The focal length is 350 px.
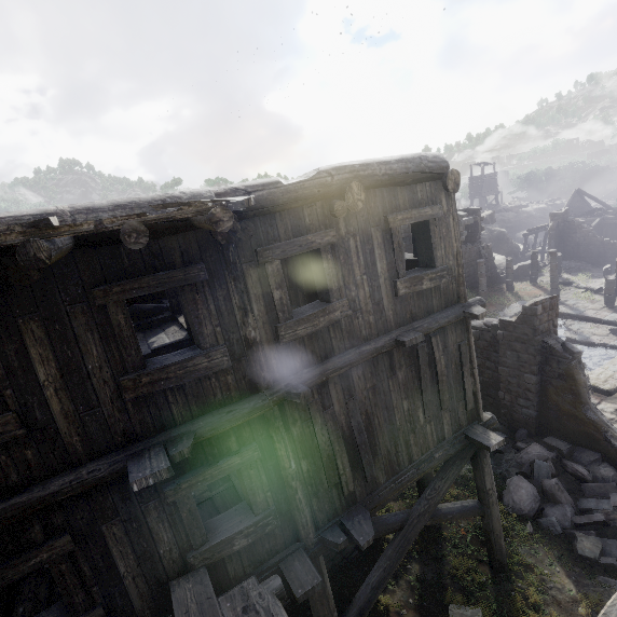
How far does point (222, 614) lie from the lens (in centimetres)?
388

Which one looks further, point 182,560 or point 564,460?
point 564,460

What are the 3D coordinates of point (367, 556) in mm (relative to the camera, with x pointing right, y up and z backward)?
(1607, -6779, -9402)

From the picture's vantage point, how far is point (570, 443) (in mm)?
11866

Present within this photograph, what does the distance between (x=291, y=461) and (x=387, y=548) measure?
348 cm

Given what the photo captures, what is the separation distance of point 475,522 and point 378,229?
30.6ft

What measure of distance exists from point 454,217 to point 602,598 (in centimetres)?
936

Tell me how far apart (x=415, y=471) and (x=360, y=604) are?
267 centimetres

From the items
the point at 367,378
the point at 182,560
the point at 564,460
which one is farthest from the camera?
the point at 564,460

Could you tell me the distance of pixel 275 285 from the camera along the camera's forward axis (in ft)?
16.5

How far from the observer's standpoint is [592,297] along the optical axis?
26204mm

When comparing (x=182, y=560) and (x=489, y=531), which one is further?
(x=489, y=531)

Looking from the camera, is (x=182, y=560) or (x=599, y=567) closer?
(x=182, y=560)

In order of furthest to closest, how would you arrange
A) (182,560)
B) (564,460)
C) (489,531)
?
(564,460), (489,531), (182,560)

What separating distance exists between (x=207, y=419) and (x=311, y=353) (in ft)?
5.98

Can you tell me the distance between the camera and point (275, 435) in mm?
5241

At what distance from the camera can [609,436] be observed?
10915mm

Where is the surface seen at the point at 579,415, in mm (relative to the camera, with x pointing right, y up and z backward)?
(8812, -3488, -11347)

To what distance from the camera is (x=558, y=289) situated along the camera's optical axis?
27.0m

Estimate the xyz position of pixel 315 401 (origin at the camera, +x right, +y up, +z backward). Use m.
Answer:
(0.11, -1.50, -5.53)

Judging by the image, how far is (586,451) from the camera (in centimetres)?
1127

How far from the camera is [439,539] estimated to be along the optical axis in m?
9.66

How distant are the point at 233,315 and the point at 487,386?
42.8 feet
